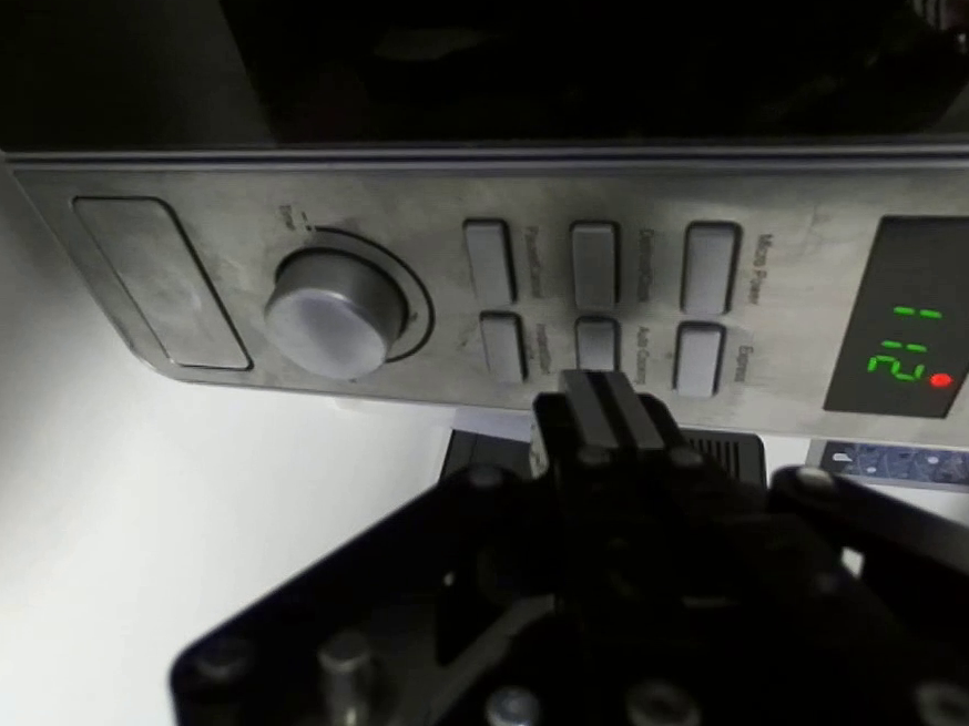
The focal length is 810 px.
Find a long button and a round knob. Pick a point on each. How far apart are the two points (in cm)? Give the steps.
Long button: pixel (594, 233), depth ≈ 15.1 cm
Round knob: pixel (338, 308), depth ≈ 17.0 cm
Offset in the image plane ≈ 5.2 cm
Depth offset = 17.0 − 15.1 = 1.9 cm
Distance = √(offset in the image plane² + depth offset²) = √(5.2² + 1.9²) = 5.5 cm
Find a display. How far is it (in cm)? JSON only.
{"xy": [944, 261], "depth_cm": 14.0}
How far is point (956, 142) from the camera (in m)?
0.125
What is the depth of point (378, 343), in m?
0.174
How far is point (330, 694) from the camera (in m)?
0.085
